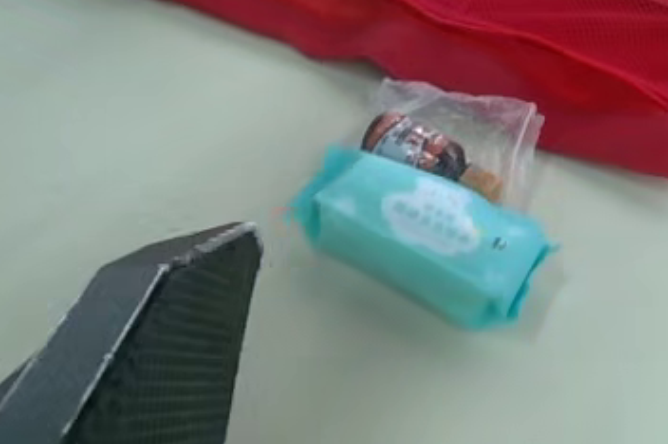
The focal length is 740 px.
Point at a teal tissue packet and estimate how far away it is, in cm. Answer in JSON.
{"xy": [410, 226], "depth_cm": 27.7}
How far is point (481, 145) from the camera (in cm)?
33.0
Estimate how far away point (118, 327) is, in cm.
6.5
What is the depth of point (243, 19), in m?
0.380
